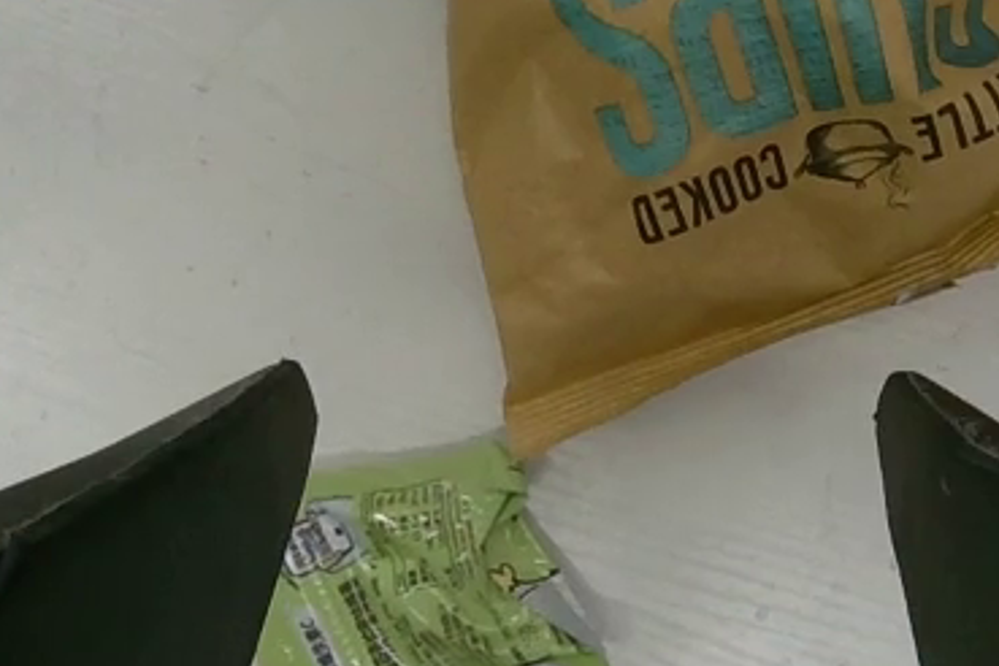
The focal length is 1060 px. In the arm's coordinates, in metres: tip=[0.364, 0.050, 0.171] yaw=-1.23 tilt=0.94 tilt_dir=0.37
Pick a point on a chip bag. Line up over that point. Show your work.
Chip bag: pixel (813, 31)
Spot straight below the gripper: (627, 368)
Gap right in the picture ≈ 0.041 m
Gap up in the picture ≈ 0.074 m
Picture right, in the arm's axes = (cos(yaw), sin(yaw)) = (cos(-1.23), sin(-1.23)) = (0.334, -0.942)
Picture up, in the arm's axes = (-sin(yaw), cos(yaw)) = (0.942, 0.334)
Move = gap right × picture right + gap up × picture up = 0.041 × (0.334, -0.942) + 0.074 × (0.942, 0.334) = (0.083, -0.014) m
Target = tip + move = (0.364, 0.050) + (0.083, -0.014) = (0.447, 0.036) m
Length of the move = √(0.083² + (-0.014)²) = 0.084 m
Lined up to begin with (within 0.02 m)? 0.084 ≥ 0.02, so no
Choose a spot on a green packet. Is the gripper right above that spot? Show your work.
Green packet: pixel (423, 588)
Spot straight below the gripper: (627, 368)
Gap right in the picture ≈ -0.058 m
Gap up in the picture ≈ -0.064 m
Picture right, in the arm's axes = (cos(yaw), sin(yaw)) = (cos(-1.23), sin(-1.23)) = (0.334, -0.942)
Picture up, in the arm's axes = (-sin(yaw), cos(yaw)) = (0.942, 0.334)
Move = gap right × picture right + gap up × picture up = -0.058 × (0.334, -0.942) + (-0.064) × (0.942, 0.334) = (-0.080, 0.033) m
Target = tip + move = (0.364, 0.050) + (-0.080, 0.033) = (0.284, 0.083) m
Length of the move = √((-0.080)² + 0.033²) = 0.087 m
Lined up (within 0.02 m)? 0.087 ≥ 0.02, so no
